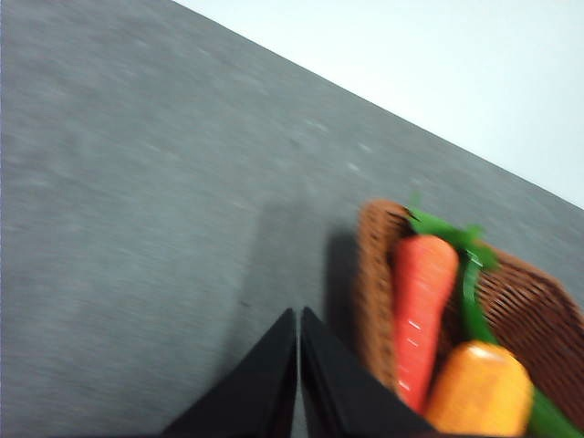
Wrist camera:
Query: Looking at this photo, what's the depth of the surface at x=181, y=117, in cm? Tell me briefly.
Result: Depth: 40.7 cm.
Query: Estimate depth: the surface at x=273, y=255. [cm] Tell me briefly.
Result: About 31.5 cm from the camera.
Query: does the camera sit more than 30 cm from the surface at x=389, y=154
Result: yep
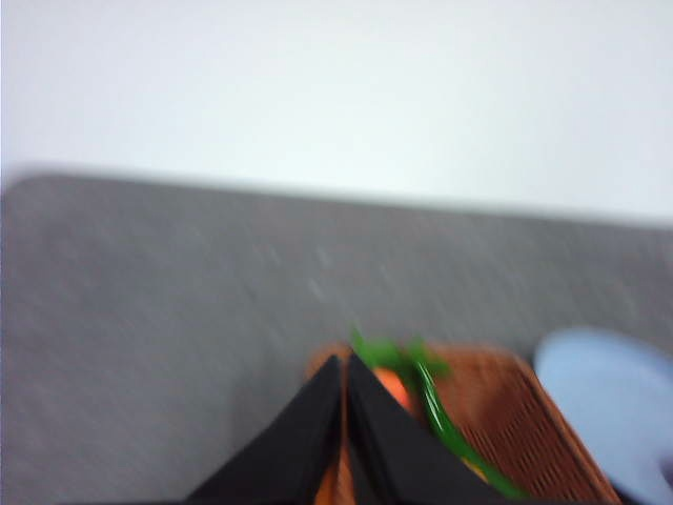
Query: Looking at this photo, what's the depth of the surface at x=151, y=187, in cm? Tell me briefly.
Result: Depth: 78.6 cm.
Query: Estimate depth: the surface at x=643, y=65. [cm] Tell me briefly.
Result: About 76.2 cm from the camera.
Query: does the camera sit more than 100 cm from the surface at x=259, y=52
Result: nope
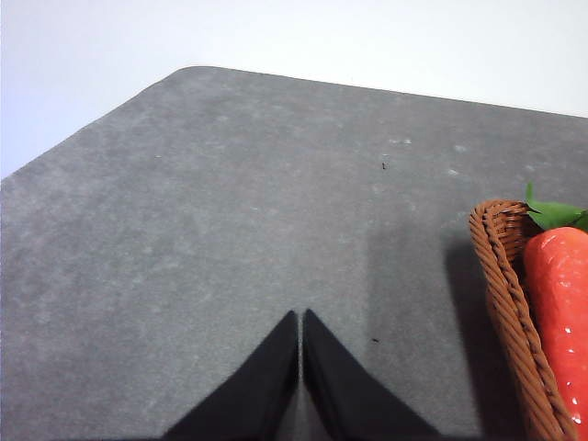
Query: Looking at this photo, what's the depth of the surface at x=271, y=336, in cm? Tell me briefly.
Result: Depth: 10.8 cm.
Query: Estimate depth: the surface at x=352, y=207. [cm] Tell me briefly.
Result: About 39.9 cm from the camera.
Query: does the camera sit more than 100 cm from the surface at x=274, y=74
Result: nope
